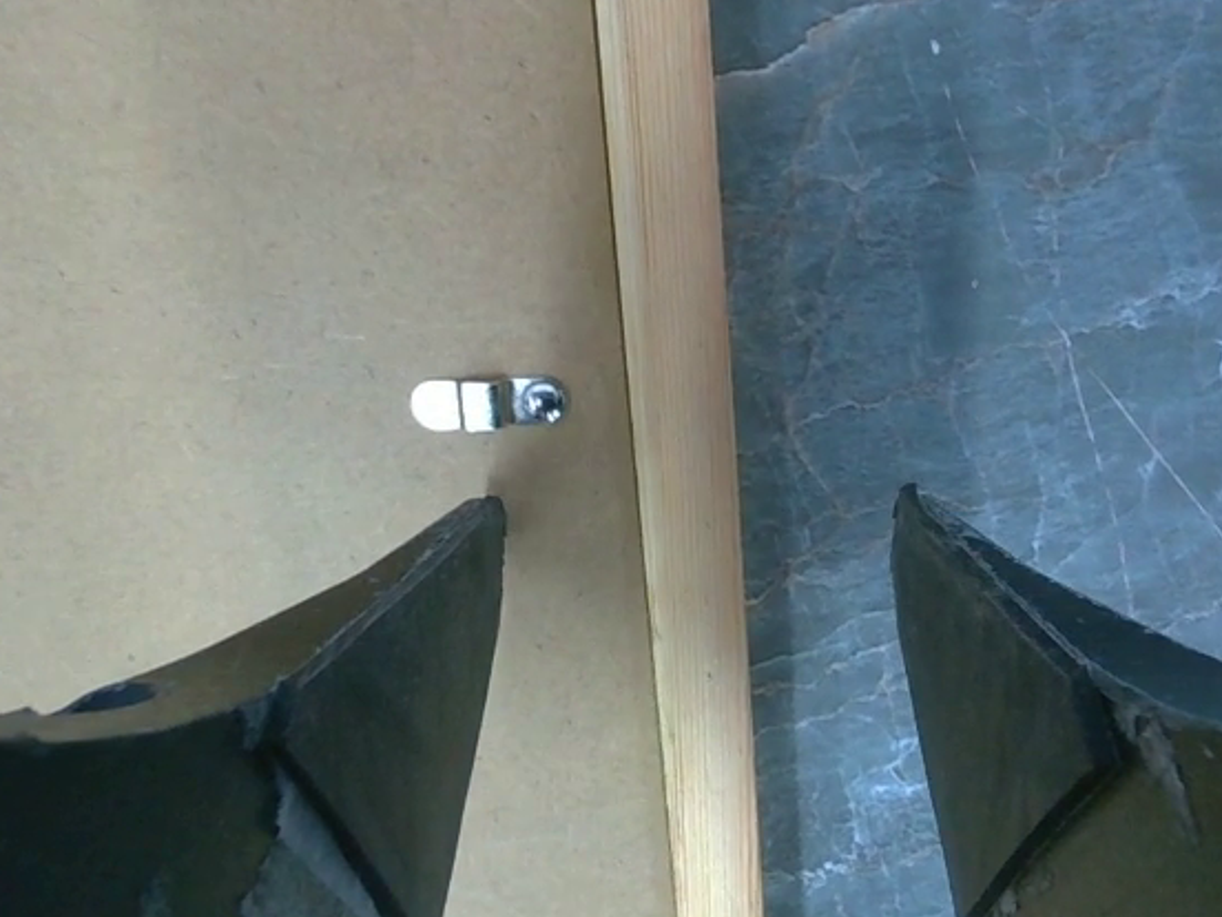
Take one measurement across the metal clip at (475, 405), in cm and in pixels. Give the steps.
Physical span: about 2.5 cm
Endpoints: (410, 408), (565, 403)
Span in pixels = sqrt((565 - 410)^2 + (408 - 403)^2) = 155 px
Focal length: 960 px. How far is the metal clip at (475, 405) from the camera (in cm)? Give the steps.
Distance from the camera = focal length * physical span / span in pixels = 960 * 2.5 / 155 = 15.5 cm
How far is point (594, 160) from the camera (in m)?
0.149
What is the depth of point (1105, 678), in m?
0.078
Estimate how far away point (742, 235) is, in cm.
15.3
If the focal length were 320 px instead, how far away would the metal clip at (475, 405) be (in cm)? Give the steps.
Distance from the camera = focal length * physical span / span in pixels = 320 * 2.5 / 155 = 5.2 cm
